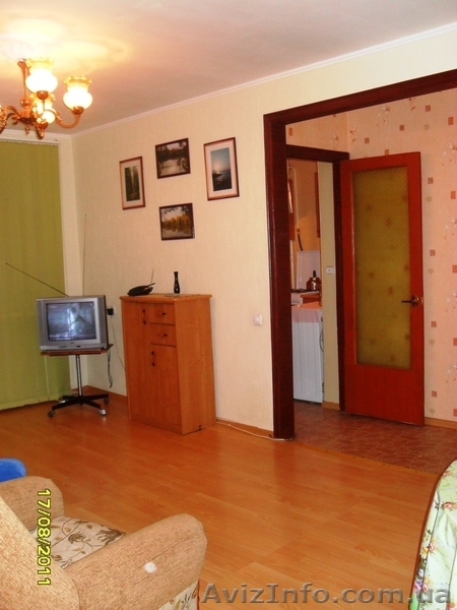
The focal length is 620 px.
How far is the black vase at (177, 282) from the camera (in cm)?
495.0
